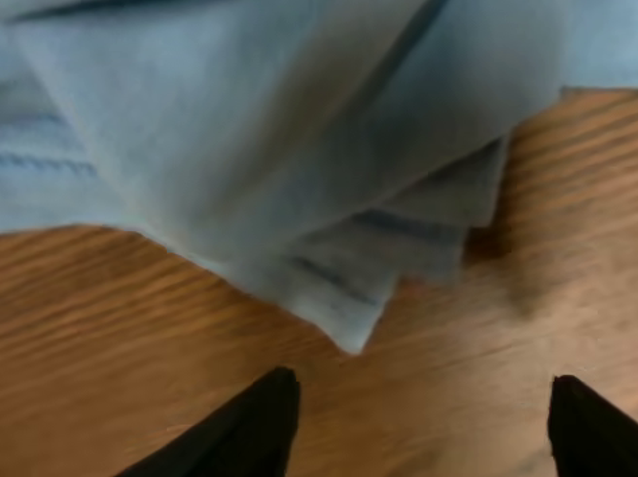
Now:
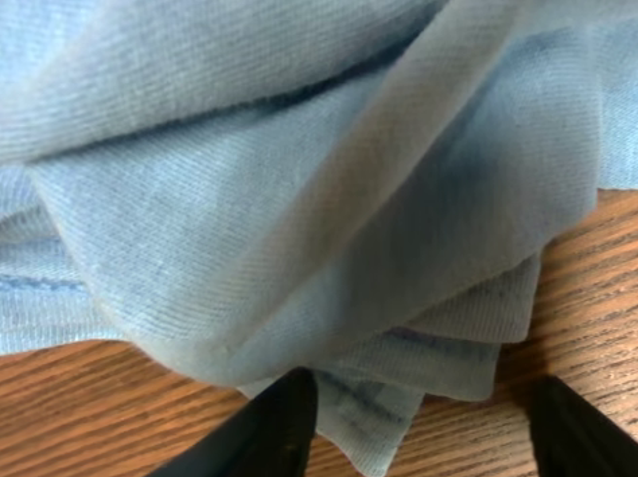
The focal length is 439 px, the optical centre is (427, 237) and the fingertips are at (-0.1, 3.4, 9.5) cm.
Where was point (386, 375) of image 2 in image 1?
[363, 258]
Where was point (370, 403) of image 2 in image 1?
[348, 289]
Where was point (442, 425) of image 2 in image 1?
[412, 309]
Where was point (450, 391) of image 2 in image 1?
[420, 276]
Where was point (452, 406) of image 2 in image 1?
[422, 291]
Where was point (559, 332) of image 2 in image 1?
[520, 224]
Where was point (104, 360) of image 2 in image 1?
[89, 251]
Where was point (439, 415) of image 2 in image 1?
[410, 301]
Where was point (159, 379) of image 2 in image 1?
[145, 270]
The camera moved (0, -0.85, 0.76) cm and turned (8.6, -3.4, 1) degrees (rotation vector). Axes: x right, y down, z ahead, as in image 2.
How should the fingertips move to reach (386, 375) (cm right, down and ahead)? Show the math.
Same point in image 1: (363, 258)
Lens distortion: small
With the camera's turn undone = (363, 258) rotated by (-8.6, 3.4, -1) degrees = (389, 326)
Shift in y = 326 - 375 = -49 px
Pixels from centre = 326 - 237 = 89 px
Depth = (focal length × move down - pixels from centre × move ahead) / shift = (439 × (-0.85) - 89 × 0.76) / (-49) = (-373.15 - 67.64) / (-49) = -440.79 / (-49) = 9.0 cm
Right of the camera = (x - centre x) × depth / focal length = (386 - 427) × 9.0 / 439 = -0.8 cm
Down from the camera = (y - centre y) × depth / focal length = (375 - 237) × 9.0 / 439 = 2.8 cm
From the fingertips = (right, down, depth) - fingertips = (-0.8, 2.8, 9.0) - (-0.1, 3.4, 9.5) = (-0.7, -0.6, -0.5) cm
Between the fingers? yes
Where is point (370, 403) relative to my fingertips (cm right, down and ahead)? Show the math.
Same point in image 1: (348, 289)
Lens distortion: small
With the camera's turn undone = (348, 289) rotated by (-8.6, 3.4, -1) degrees = (374, 358)
Shift in y = 358 - 403 = -45 px
Pixels from centre = 358 - 237 = 121 px
Depth = (focal length × move down - pixels from centre × move ahead) / shift = (439 × (-0.85) - 121 × 0.76) / (-45) = (-373.15 - 91.96) / (-45) = -465.11 / (-45) = 10.3 cm
Right of the camera = (x - centre x) × depth / focal length = (370 - 427) × 10.3 / 439 = -1.3 cm
Down from the camera = (y - centre y) × depth / focal length = (403 - 237) × 10.3 / 439 = 3.9 cm
From the fingertips = (right, down, depth) - fingertips = (-1.3, 3.9, 10.3) - (-0.1, 3.4, 9.5) = (-1.2, 0.5, 0.8) cm
Between the fingers? yes
